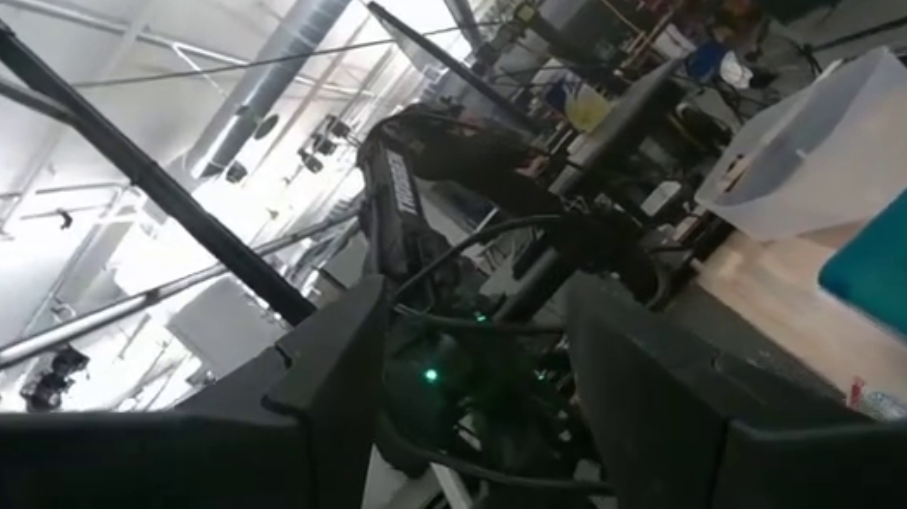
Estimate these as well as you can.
Please find the distance between the teal bin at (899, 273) and the gripper's fingertips. Give it in centimeters. Roughly is fine. Leave out the unit. Answer: 39
